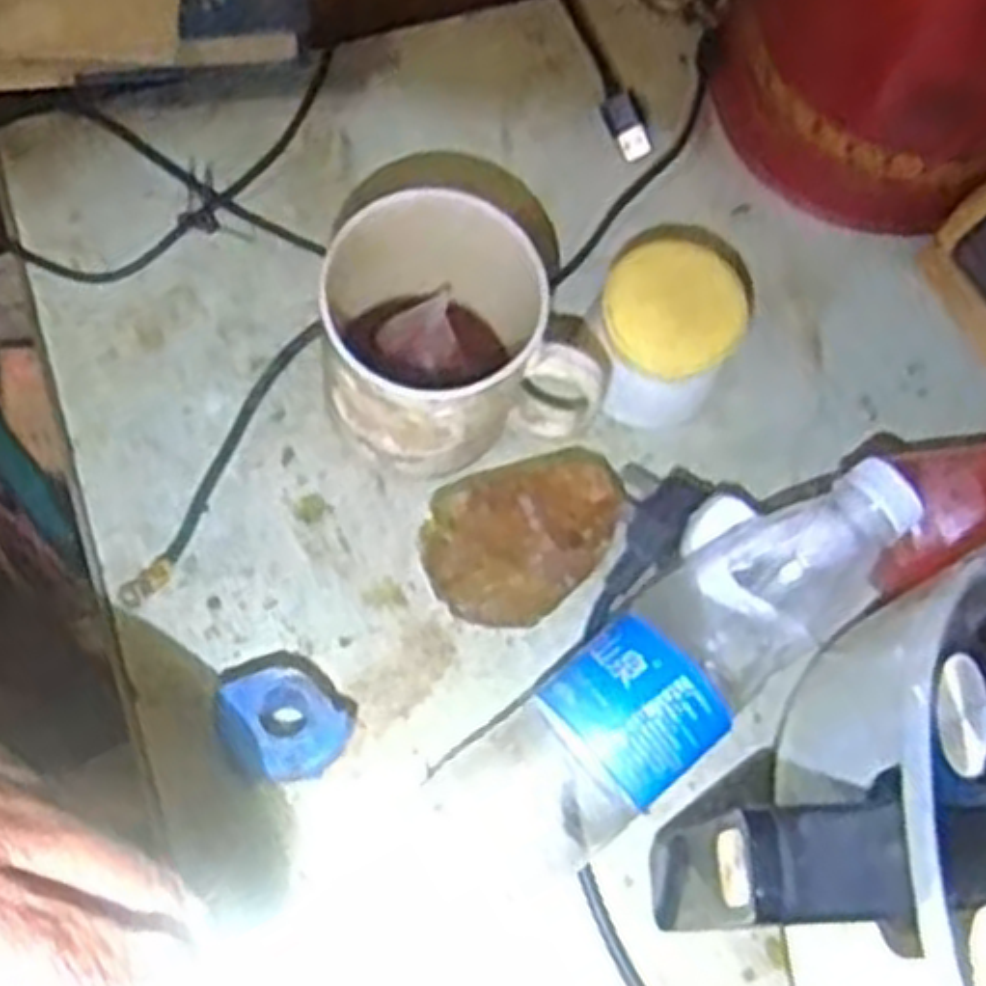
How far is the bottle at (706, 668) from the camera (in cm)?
53.0
